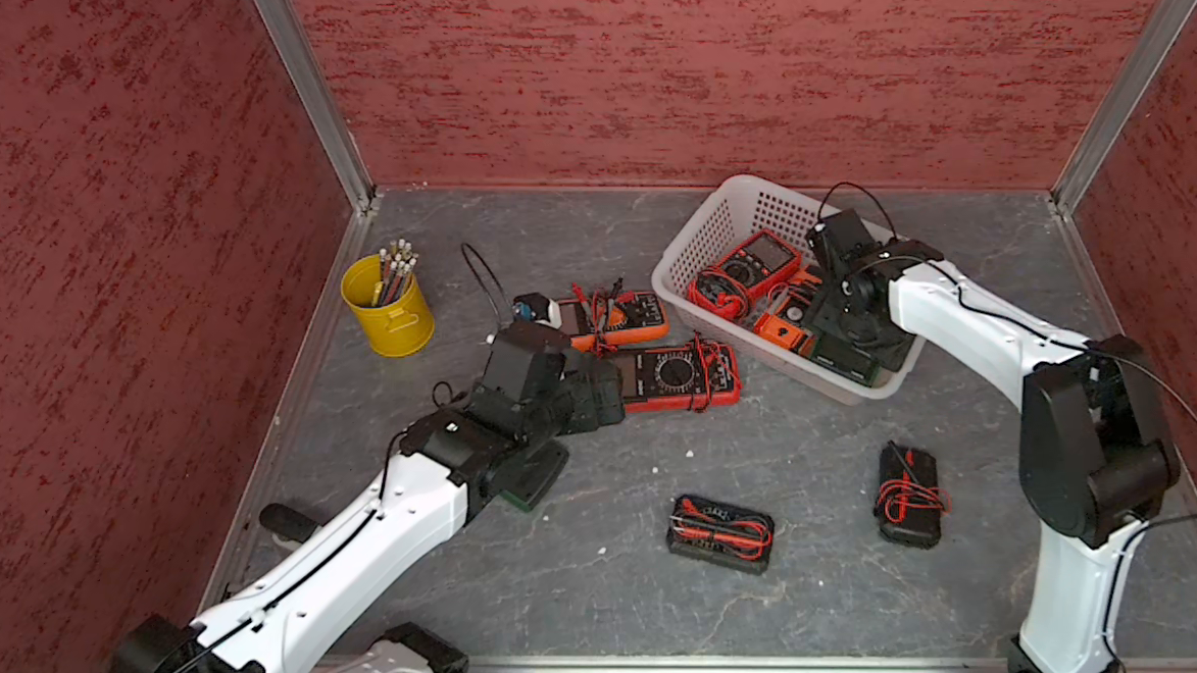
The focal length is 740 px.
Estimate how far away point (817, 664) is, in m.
0.803
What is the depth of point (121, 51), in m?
0.743
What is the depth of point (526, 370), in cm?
62.3
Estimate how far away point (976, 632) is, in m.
0.815
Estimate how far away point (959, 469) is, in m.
0.929
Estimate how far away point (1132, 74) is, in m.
1.062
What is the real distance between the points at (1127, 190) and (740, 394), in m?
0.676
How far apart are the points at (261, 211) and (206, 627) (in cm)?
68.1
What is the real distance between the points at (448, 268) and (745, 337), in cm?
48.6
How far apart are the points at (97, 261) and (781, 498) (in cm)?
77.0
